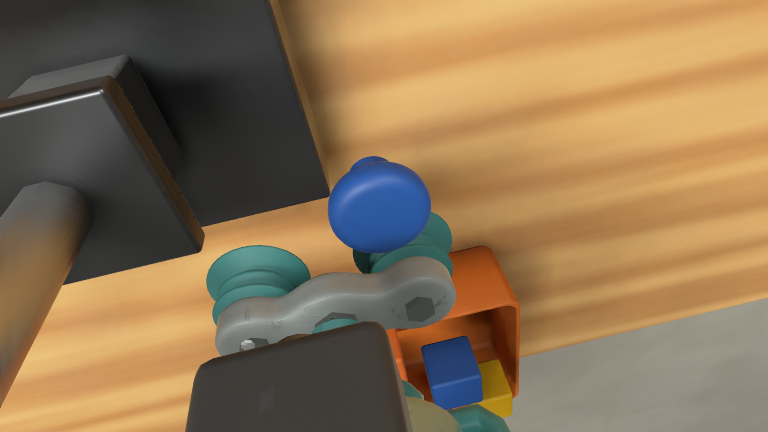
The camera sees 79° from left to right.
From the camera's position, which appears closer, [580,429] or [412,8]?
[412,8]

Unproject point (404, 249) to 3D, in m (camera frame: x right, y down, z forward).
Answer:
(0.006, 0.010, 0.134)

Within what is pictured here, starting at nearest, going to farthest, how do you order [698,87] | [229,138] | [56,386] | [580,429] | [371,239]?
[371,239] → [229,138] → [698,87] → [56,386] → [580,429]

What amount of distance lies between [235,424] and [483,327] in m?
0.305

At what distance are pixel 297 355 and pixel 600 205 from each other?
0.268m

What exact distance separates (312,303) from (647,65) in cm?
21.3

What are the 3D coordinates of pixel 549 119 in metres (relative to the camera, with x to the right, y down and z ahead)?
(0.088, -0.051, 0.248)

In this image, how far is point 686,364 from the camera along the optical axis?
207.5 cm

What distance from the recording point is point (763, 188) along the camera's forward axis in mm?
307

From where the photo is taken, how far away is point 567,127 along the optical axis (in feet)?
0.830

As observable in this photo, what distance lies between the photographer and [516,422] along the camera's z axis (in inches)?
85.37

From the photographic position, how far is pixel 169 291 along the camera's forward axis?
28.2 centimetres

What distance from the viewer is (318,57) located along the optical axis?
8.21 inches

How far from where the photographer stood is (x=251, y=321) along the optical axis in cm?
12.7

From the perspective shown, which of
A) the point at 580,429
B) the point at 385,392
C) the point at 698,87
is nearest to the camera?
the point at 385,392

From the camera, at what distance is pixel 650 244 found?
32.5 centimetres

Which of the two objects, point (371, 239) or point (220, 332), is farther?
point (220, 332)

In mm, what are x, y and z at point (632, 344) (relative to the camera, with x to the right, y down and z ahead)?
(1006, 520, 1896)

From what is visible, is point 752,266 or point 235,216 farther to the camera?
point 752,266

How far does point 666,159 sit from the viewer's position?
0.913ft

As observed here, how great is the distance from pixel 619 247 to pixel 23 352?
32.6 cm

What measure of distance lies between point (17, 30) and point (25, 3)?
1.0 centimetres

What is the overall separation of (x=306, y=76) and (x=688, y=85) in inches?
7.87
